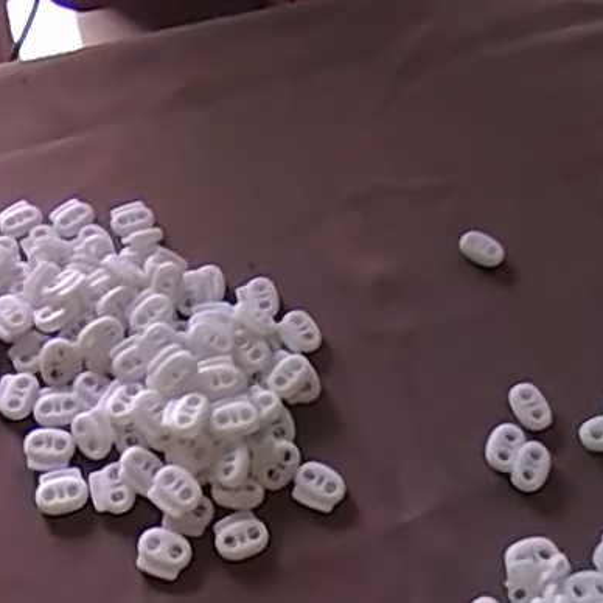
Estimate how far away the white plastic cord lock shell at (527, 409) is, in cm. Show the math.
Endpoints: (516, 384), (544, 430)
Real size ≈ 2.4 cm
Size in pixels = √((544 - 516)² + (430 - 384)²) = 54 px
Focal length ≈ 910 px
Depth = focal length · real size / size in pixels = 910 · 2.4 / 54 = 40.4 cm
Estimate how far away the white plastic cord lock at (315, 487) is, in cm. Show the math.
Endpoints: (294, 476), (344, 498)
Real size ≈ 2.4 cm
Size in pixels = √((344 - 294)² + (498 - 476)²) = 55 px
Depth = focal length · real size / size in pixels = 910 · 2.4 / 55 = 39.7 cm
